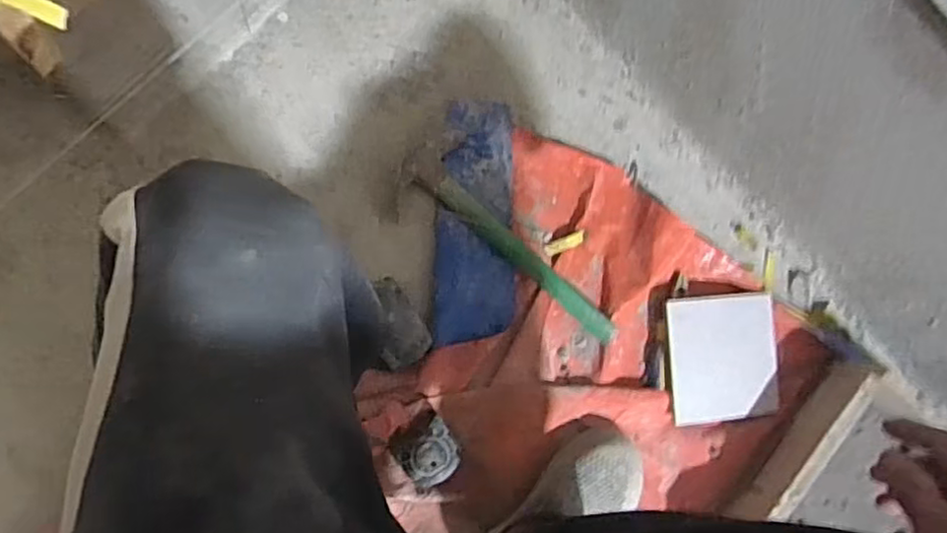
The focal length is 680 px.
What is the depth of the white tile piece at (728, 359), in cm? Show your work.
Endpoints: (722, 294), (722, 422)
True size ~ 16.1 cm
Apparent size = 422 - 294 = 128 px
Distance = focal length * true size / apparent size = 680 * 16.1 / 128 = 85.5 cm
